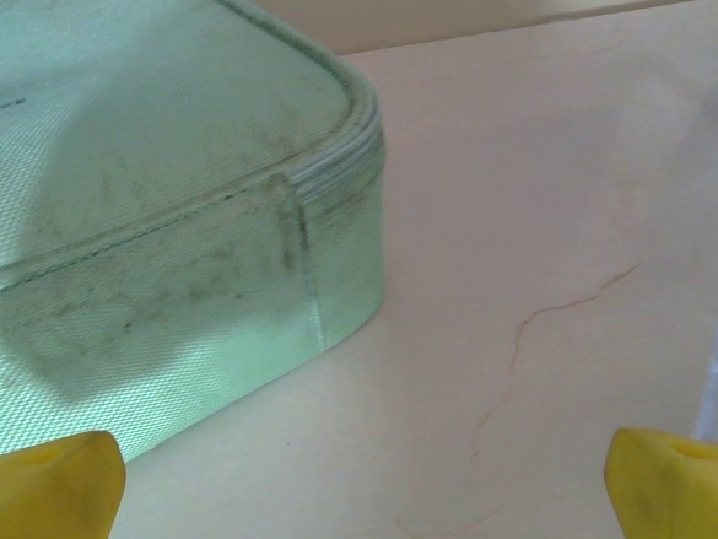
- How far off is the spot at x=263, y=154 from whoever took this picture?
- 0.13 metres
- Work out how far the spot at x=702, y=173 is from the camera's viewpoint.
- 0.27 metres
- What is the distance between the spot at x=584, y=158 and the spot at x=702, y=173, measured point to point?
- 0.06 metres
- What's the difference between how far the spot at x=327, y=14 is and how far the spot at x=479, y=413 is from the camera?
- 0.23 metres
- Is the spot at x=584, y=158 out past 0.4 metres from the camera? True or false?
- false
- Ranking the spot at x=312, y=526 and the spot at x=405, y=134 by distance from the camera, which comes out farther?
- the spot at x=405, y=134
